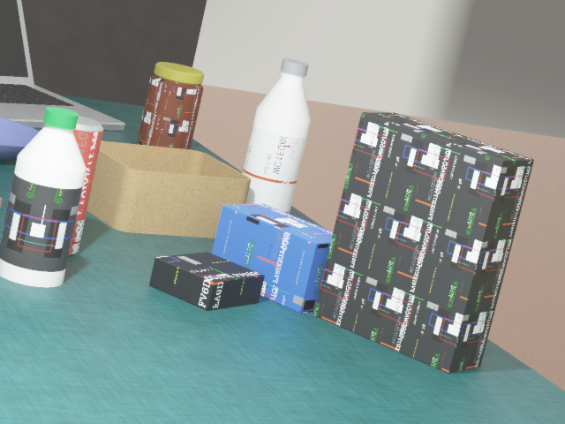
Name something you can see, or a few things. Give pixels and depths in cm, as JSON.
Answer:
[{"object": "bottle", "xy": [278, 140], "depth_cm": 198.0}]

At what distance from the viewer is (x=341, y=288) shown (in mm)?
1713

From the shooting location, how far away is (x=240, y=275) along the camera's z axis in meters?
1.706

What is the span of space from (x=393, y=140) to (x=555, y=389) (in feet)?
0.921

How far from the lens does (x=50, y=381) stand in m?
1.380

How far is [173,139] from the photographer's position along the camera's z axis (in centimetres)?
233.8

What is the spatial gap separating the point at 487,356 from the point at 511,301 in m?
3.009

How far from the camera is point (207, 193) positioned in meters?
1.929

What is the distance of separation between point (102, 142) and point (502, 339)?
97.47 inches

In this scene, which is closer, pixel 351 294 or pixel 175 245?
pixel 351 294

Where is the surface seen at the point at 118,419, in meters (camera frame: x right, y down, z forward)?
(-0.123, 0.156, 1.332)

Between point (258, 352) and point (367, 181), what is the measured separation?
8.53 inches

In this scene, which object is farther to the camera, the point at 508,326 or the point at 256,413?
the point at 508,326

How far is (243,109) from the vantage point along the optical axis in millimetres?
6761

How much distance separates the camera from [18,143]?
84.33 inches

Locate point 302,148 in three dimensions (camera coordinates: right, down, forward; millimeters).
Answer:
(22, -71, 2001)

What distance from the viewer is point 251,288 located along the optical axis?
1714mm

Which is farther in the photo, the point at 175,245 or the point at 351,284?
the point at 175,245
